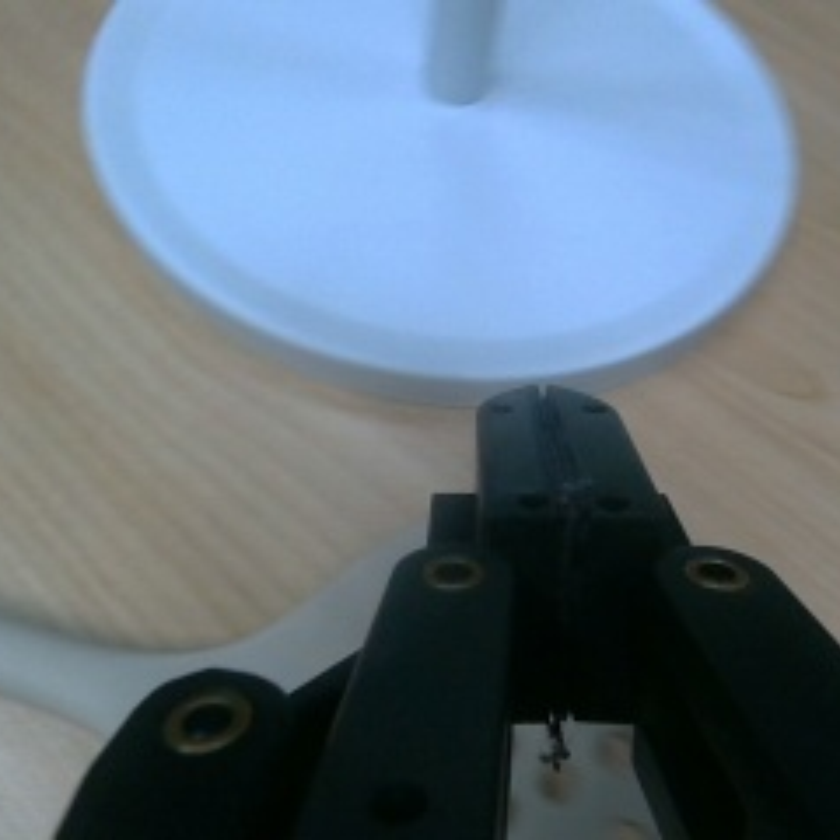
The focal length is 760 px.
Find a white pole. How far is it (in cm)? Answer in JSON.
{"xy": [456, 82], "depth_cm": 22.2}
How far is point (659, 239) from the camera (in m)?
0.209
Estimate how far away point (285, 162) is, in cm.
20.9
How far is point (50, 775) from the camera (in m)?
0.139
